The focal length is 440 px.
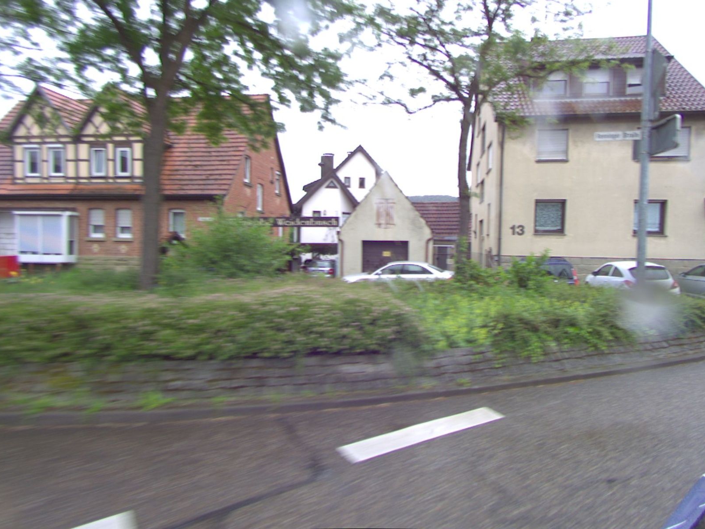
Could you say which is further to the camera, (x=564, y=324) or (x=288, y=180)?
(x=288, y=180)

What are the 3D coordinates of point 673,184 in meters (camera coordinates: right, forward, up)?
(12.52, 16.60, 3.01)

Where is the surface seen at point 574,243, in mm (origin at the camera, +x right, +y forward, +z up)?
(8973, 17362, 821)

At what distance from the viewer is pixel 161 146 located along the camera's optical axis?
6.70 metres

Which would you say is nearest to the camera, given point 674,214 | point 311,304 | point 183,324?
point 183,324

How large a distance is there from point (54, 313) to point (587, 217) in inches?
709

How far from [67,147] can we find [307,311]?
2221 centimetres

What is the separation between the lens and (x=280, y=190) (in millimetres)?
27442

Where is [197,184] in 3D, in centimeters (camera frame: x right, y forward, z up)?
(-710, 2025, 353)

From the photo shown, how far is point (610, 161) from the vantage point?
17.0m

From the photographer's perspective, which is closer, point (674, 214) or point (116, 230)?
point (674, 214)

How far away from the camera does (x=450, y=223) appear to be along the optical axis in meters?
29.7

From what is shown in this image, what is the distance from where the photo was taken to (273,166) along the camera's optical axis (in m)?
26.1

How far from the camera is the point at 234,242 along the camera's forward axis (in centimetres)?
993

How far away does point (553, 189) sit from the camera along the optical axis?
17.4 meters

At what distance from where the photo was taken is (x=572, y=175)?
17267mm

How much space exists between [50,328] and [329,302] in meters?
2.68

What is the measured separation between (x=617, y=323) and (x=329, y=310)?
4.16 meters

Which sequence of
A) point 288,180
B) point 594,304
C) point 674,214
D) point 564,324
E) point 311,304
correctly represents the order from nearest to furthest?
point 311,304 → point 564,324 → point 594,304 → point 674,214 → point 288,180

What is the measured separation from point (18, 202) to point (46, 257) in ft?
10.9

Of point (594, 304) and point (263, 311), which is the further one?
point (594, 304)

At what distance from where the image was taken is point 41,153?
21.6m

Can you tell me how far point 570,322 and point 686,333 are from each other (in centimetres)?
221
